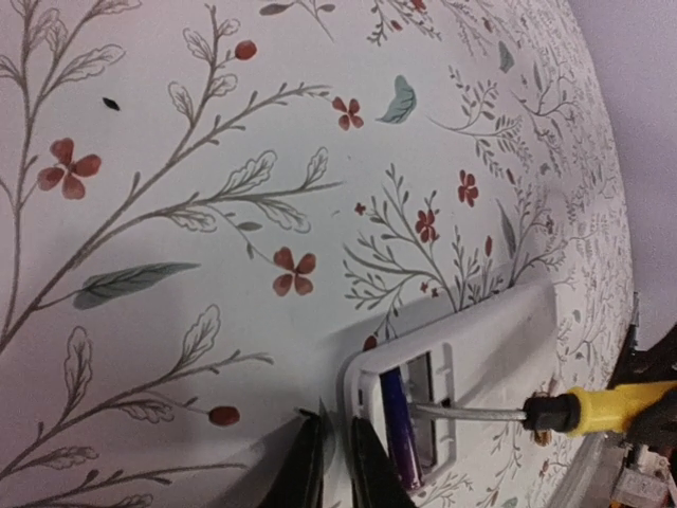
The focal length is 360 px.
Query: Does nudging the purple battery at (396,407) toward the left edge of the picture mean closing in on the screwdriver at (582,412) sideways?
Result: no
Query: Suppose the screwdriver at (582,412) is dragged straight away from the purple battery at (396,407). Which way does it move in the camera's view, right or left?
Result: right
